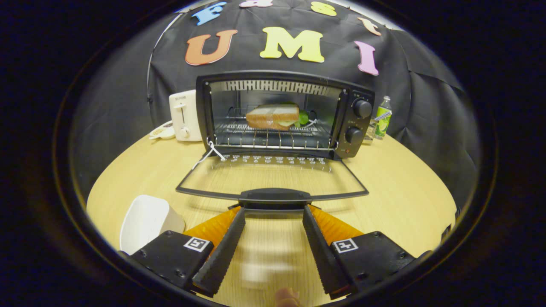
> What's the distance from my viewpoint to the point at (341, 94), in cm? Round it. Answer in JSON.
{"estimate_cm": 21}
> Work out how far the control knobs at (361, 108) is from the camera's viewpoint. (Unit: cm) Round it. Answer in JSON.
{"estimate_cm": 21}
> So how far away from us is the point at (384, 159) in this picture, in cm? Round it. Answer in JSON.
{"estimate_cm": 33}
